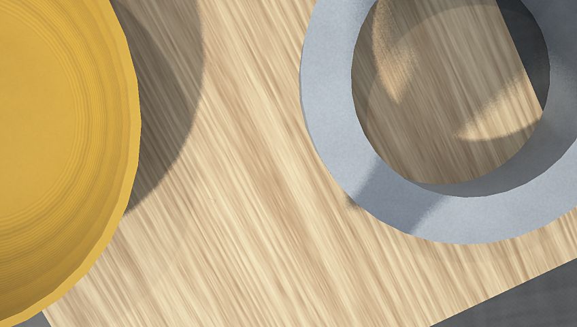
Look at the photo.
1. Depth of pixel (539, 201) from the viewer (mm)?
132 mm
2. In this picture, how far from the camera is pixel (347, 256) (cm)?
15.9 cm
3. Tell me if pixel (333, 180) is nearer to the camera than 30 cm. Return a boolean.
true
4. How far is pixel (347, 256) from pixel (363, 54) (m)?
0.075 m
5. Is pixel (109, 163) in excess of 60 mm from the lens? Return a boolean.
true
